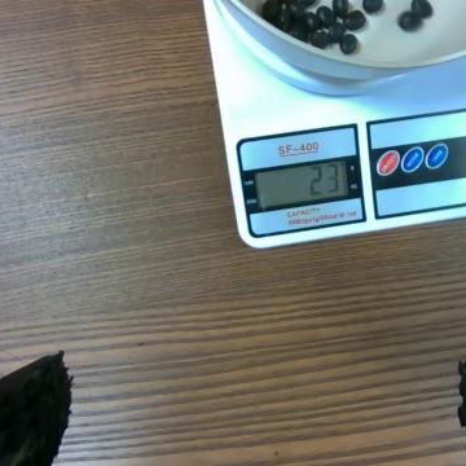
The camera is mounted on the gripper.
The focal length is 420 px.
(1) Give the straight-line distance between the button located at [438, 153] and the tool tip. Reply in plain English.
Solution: Distance from the fingertips to the button located at [438, 153]: 19.0 cm.
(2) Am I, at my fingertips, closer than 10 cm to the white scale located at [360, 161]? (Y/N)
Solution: N
